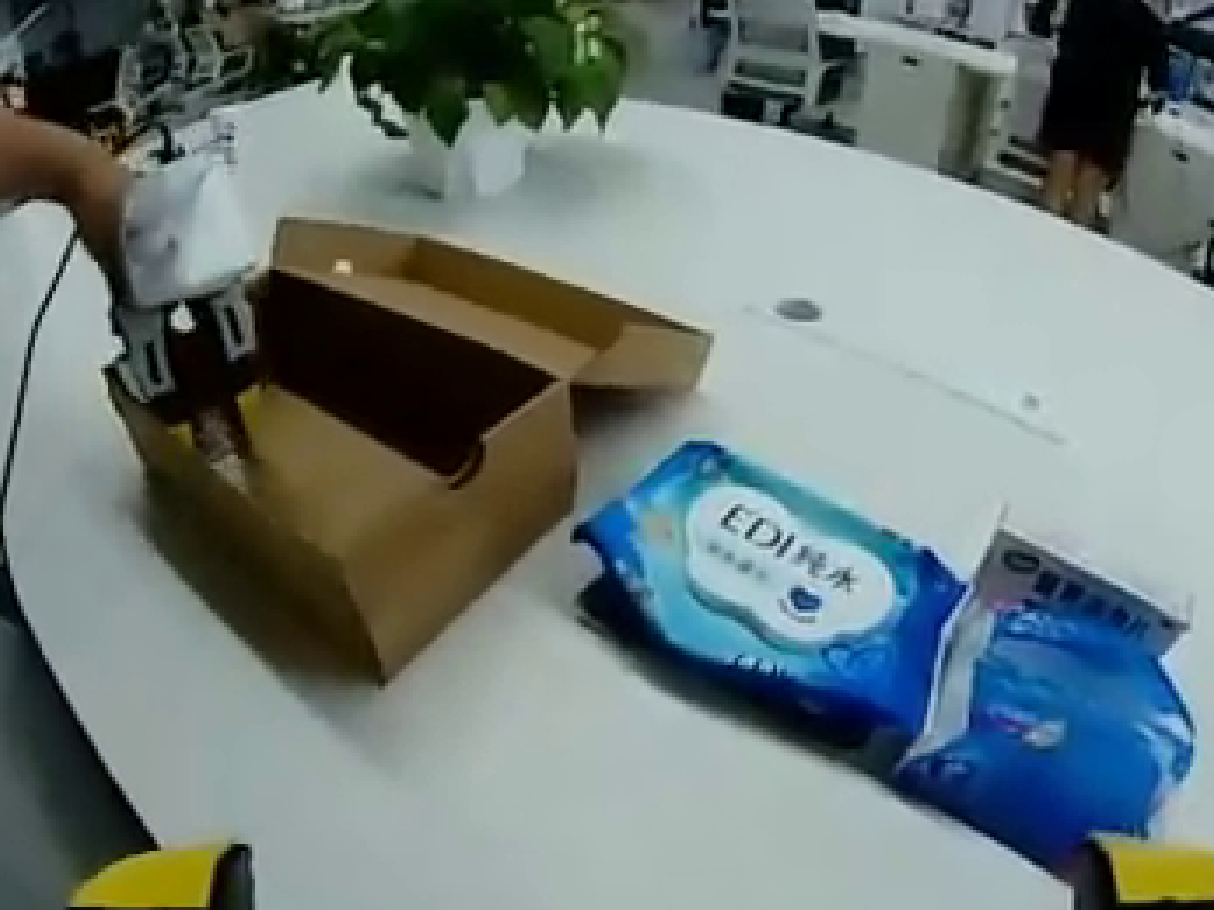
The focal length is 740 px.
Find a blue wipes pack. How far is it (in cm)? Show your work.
Pixel: (809, 610)
Edges: (602, 507), (934, 673)
Size in the image = sqrt((934 - 602)^2 + (673 - 507)^2) = 371 px
Actual size: about 17.6 cm
Distance from the camera = focal length * actual size / size in the image = 740 * 17.6 / 371 = 35.1 cm
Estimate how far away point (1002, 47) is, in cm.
393.8
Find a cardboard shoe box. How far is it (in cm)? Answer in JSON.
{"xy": [421, 365], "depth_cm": 42.6}
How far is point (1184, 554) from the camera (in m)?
0.423
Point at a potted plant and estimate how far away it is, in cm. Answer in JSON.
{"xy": [460, 61], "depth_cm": 63.6}
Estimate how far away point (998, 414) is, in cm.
52.1
